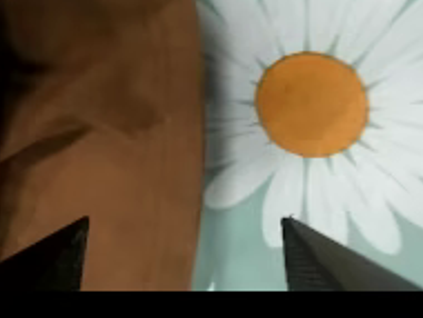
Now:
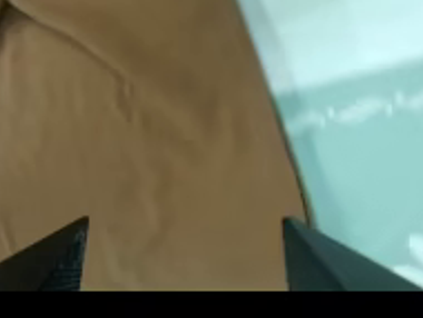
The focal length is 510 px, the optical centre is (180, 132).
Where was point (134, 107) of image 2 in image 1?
out of view
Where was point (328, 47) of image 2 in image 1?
out of view
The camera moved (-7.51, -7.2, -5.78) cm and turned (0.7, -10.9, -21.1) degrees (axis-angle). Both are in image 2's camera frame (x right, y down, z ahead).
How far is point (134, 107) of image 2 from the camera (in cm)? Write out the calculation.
Match in image 1: out of view, so can't triangulate
Estimated depth ≈ 34.0 cm
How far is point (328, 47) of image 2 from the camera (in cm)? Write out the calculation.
Match in image 1: out of view, so can't triangulate
Estimated depth ≈ 26.7 cm
